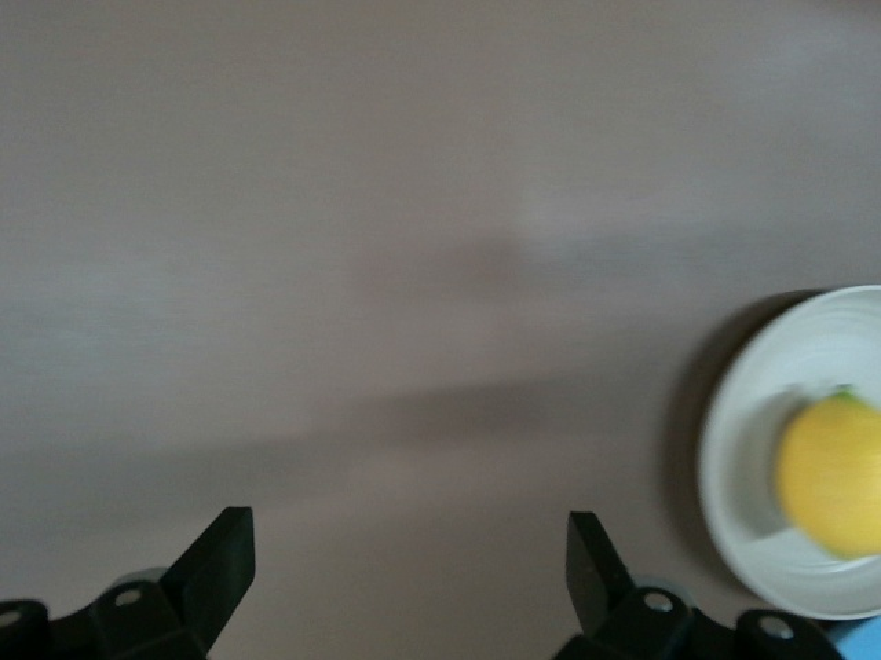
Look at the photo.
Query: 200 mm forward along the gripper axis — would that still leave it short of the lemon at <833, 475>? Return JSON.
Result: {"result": false}
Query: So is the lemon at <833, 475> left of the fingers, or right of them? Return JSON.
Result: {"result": "right"}
